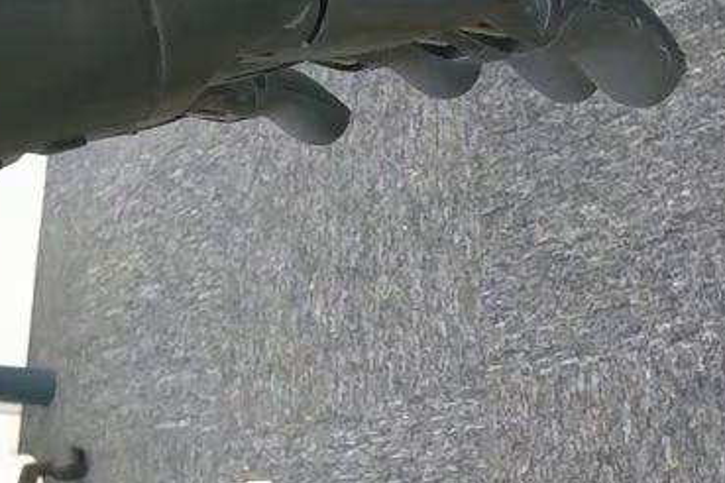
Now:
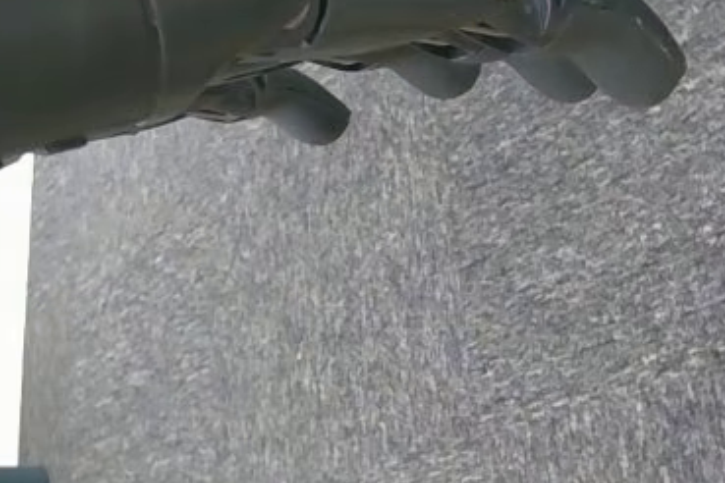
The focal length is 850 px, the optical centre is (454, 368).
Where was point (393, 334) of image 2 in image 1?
[408, 274]
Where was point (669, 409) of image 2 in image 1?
[677, 379]
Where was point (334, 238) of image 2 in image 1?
[357, 170]
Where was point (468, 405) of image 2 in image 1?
[477, 354]
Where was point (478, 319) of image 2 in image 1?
[495, 268]
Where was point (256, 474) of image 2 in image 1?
[260, 399]
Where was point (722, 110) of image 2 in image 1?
out of view
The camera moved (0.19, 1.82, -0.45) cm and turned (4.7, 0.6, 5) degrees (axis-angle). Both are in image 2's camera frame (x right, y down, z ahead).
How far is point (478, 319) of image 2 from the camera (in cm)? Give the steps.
In image 1: (495, 268)
Lens distortion: small
Without the rotation = (495, 268) rotated by (-4.7, -0.6, -5) degrees = (480, 335)
Disparity in y = 335 - 319 = 16 px
Pixels from centre = 335 - 368 = -33 px
Depth = (focal length * move down - pixels from centre * move ahead) / disparity = (850 * 1.82 - (-33) * (-0.45)) / 16 = (1547 - 14.85) / 16 = 1532.15 / 16 = 95.8 cm
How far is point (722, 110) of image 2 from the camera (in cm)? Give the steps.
In image 1: out of view, so can't triangulate
Depth ~ 76.6 cm
